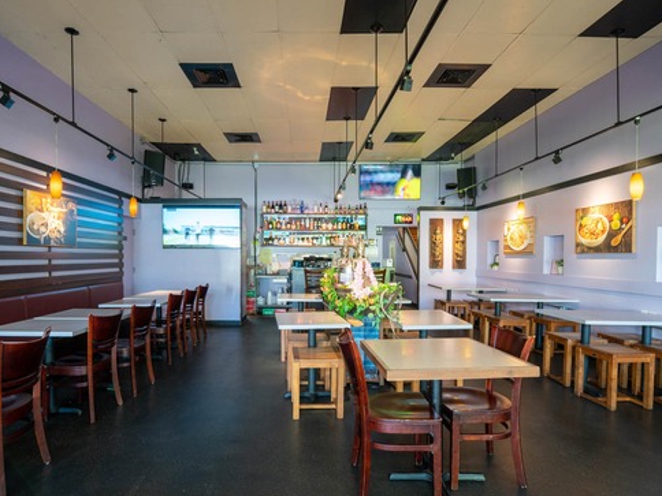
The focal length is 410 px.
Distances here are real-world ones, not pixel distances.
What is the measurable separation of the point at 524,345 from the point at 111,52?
215 inches

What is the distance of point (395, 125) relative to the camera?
7.86 metres

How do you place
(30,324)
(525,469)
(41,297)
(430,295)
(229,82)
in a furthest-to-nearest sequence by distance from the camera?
(430,295) > (229,82) > (41,297) > (30,324) > (525,469)

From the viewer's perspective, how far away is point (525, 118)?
26.2ft

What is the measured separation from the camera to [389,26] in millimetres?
4573

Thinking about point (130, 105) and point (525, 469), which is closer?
point (525, 469)

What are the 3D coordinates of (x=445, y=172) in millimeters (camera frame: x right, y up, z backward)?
(2895, 1923, -10954)

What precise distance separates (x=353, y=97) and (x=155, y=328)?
14.8 feet

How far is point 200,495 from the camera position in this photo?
251cm

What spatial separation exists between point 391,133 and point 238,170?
415 cm

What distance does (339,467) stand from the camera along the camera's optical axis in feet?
9.57

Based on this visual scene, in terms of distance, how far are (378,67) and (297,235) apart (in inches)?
215

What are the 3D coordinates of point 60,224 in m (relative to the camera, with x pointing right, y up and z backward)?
(-3.89, 0.33, -5.64)

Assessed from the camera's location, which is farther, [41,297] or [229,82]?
[229,82]

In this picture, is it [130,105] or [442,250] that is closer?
[130,105]

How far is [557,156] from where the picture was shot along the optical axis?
6654 millimetres

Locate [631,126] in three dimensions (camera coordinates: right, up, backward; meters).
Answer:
(3.90, 1.58, -5.75)

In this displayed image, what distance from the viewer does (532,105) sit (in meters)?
7.21

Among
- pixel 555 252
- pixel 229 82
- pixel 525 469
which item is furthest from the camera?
pixel 555 252

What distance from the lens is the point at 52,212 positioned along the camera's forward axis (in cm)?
548

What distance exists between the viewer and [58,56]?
503cm

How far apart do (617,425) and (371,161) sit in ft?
25.7

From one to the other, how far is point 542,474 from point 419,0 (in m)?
4.23
